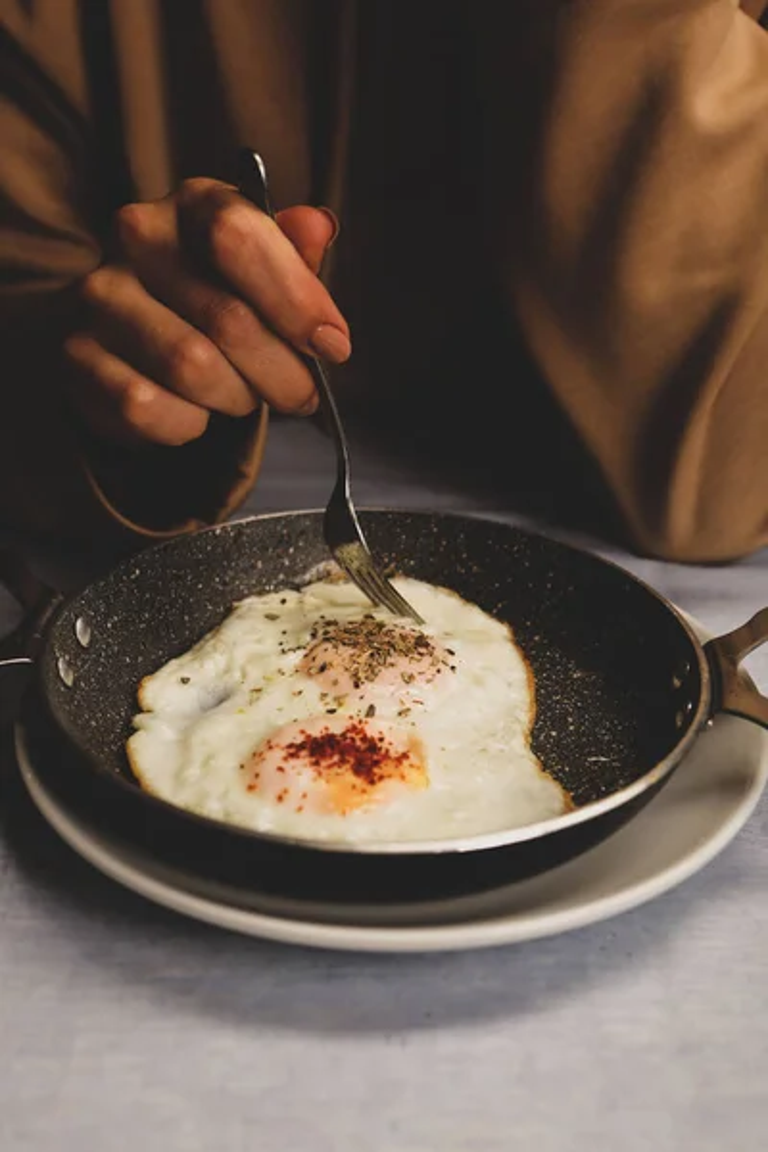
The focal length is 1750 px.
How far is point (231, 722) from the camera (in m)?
0.508
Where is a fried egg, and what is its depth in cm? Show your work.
Pixel: (346, 720)
Endpoints: (139, 717), (530, 728)
Apparent size = sqrt((530 - 139)**2 + (728 - 717)**2) = 391 px
True size ~ 11.4 cm
Depth = focal length * true size / apparent size = 1750 * 11.4 / 391 = 51.0 cm
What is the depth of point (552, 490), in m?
0.733
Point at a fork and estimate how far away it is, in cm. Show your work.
Pixel: (338, 502)
Endpoints: (246, 148), (392, 613)
Apparent size = sqrt((392 - 246)**2 + (613 - 148)**2) = 487 px
True size ~ 15.9 cm
Depth = focal length * true size / apparent size = 1750 * 15.9 / 487 = 57.1 cm
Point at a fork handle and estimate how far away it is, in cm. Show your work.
Pixel: (315, 367)
Endpoints: (242, 148), (346, 494)
Apparent size = sqrt((346 - 242)**2 + (494 - 148)**2) = 361 px
True size ~ 11.3 cm
Depth = focal length * true size / apparent size = 1750 * 11.3 / 361 = 54.8 cm
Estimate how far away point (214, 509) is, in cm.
64.8
